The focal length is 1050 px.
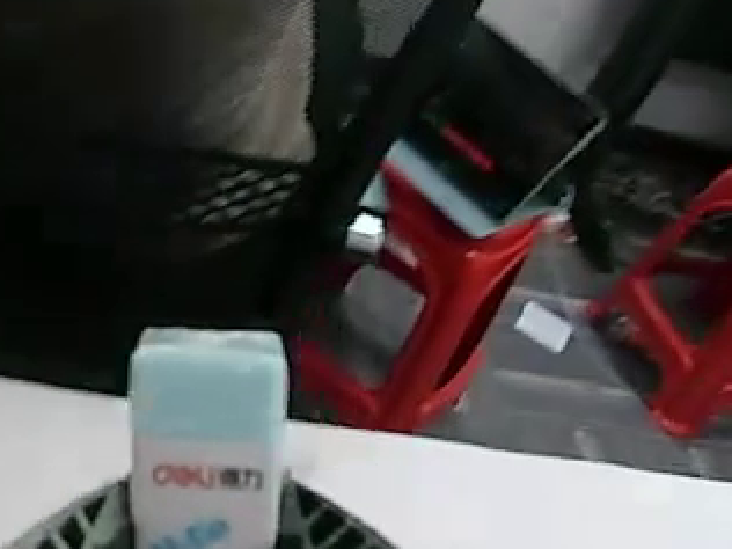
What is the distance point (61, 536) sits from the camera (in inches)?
4.59

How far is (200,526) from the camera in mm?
121

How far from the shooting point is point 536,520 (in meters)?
0.578

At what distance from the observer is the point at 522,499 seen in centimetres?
58.3

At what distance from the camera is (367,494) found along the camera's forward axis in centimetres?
54.2

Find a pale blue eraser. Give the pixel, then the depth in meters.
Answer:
[207,434], 0.121 meters

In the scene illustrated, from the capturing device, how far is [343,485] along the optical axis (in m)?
0.538
